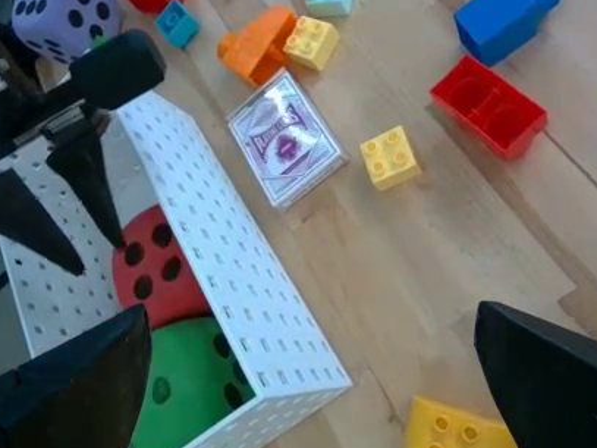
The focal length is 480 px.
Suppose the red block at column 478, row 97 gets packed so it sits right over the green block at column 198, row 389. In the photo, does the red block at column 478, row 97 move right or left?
left
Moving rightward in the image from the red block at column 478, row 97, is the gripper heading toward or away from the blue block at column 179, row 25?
away from
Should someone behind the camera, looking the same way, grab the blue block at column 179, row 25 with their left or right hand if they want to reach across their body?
right
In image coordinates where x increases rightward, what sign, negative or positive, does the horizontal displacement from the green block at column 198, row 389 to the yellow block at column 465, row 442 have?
positive
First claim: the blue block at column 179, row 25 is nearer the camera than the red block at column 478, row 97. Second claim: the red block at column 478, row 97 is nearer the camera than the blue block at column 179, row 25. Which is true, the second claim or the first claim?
the second claim
